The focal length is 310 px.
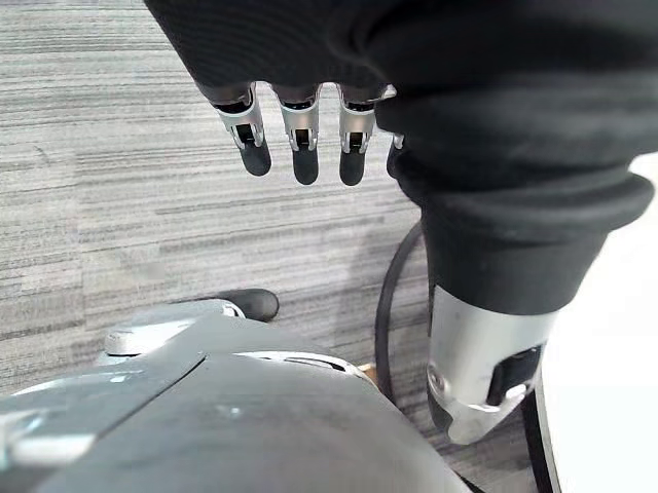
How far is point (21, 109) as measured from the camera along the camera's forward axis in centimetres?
51.7

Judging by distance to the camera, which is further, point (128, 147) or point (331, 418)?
point (128, 147)

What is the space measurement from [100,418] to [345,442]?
76 millimetres

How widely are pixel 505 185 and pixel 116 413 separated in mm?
126

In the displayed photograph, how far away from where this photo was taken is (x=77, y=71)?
1.795 feet

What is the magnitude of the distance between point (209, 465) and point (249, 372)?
0.217 ft

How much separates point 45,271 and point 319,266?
430mm

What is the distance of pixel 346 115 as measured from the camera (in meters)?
0.162

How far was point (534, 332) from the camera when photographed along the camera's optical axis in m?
0.072

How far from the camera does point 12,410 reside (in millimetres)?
102

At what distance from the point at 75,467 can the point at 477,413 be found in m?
0.101

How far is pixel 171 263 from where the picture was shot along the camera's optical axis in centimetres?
51.8

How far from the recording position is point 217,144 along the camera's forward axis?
1.873 feet

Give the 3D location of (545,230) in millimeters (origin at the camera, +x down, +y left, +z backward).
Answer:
(-5, -39, -59)

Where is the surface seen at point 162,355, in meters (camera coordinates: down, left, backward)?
(0.055, 0.096, -0.170)

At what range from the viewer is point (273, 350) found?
0.188 meters

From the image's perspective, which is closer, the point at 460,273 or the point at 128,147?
the point at 460,273

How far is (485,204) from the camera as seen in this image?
0.200 feet

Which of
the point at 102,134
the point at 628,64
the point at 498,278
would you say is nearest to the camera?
the point at 628,64

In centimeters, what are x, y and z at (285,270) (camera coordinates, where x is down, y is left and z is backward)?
(2.6, 9.4, -55.4)

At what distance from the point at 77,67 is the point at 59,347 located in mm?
484

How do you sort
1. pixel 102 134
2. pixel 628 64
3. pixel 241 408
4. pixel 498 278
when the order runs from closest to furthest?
pixel 628 64
pixel 498 278
pixel 241 408
pixel 102 134

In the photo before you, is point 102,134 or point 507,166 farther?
point 102,134
